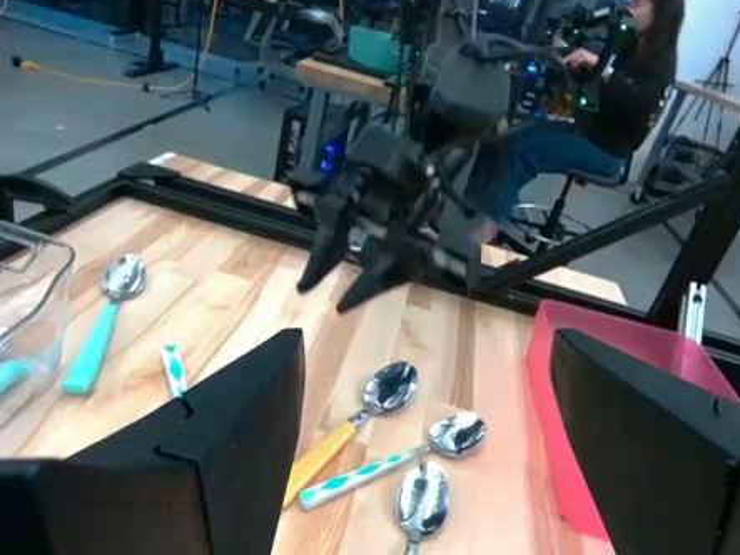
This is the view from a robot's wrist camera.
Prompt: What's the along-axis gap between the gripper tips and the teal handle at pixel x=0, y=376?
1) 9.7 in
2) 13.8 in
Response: 1

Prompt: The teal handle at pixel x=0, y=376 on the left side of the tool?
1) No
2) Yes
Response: 2

